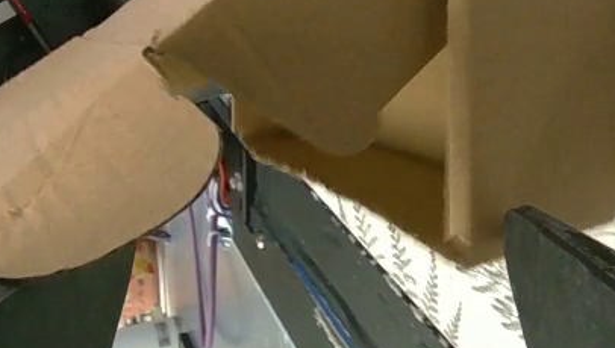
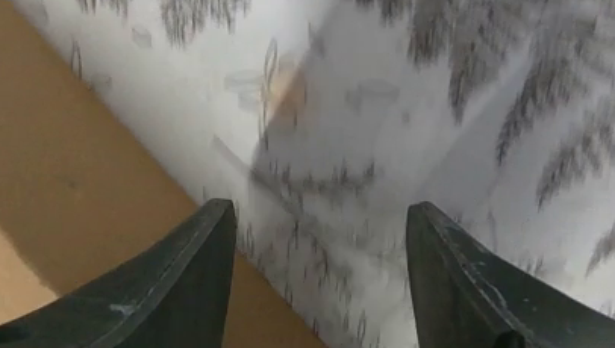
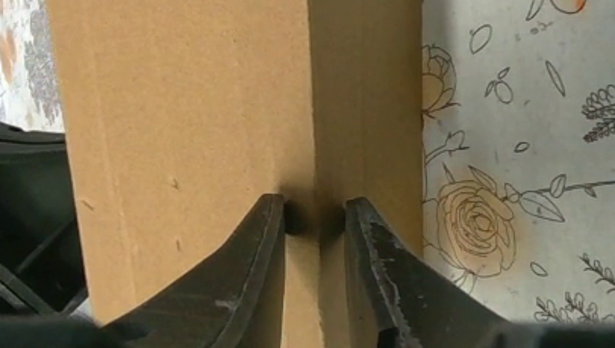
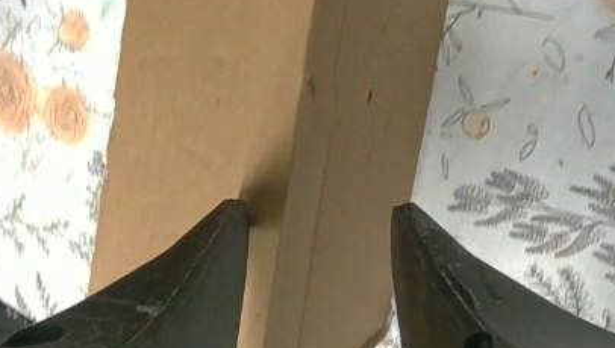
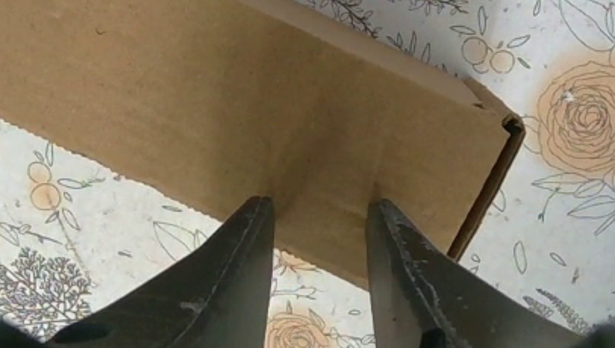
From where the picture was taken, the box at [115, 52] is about 15.0cm away.
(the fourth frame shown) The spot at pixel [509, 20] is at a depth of 20.6cm.
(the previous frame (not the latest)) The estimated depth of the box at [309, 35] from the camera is 13.8cm.
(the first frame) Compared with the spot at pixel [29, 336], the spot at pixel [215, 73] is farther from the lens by 3.1cm.
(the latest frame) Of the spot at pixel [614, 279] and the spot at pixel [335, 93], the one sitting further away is the spot at pixel [614, 279].
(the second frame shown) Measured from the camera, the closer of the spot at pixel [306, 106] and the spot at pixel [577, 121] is the spot at pixel [577, 121].
